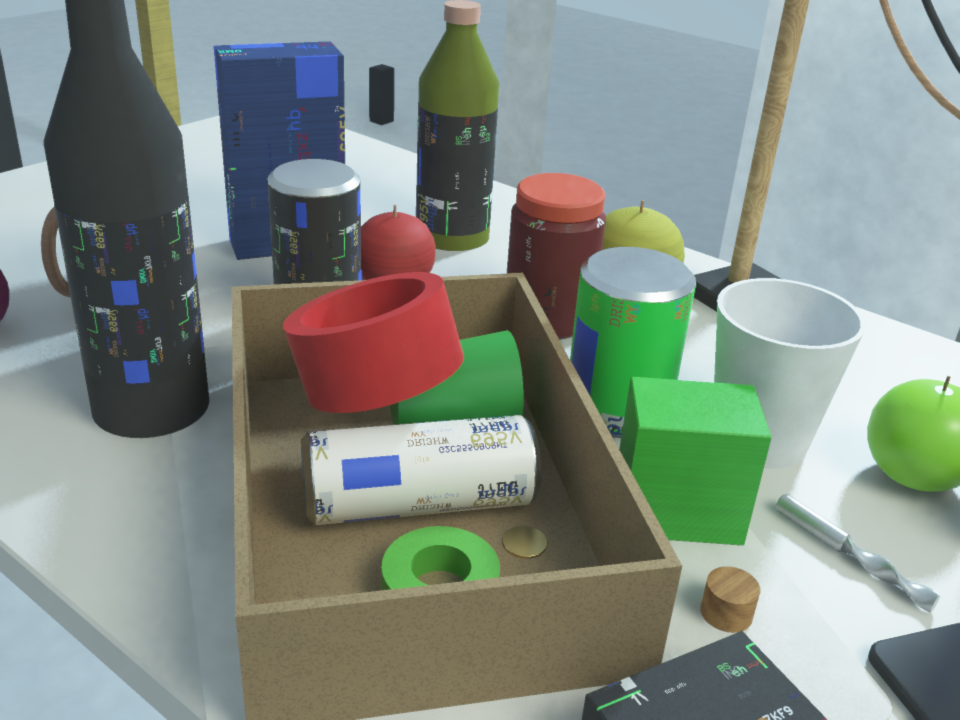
The roll of tape at pixel column 376, row 345: how wide? 93 millimetres
Can you tell me which is farther away, the coin or the can at pixel column 315, row 222? the can
how far the coin at pixel column 524, row 542 from the can at pixel column 315, row 222 279 millimetres
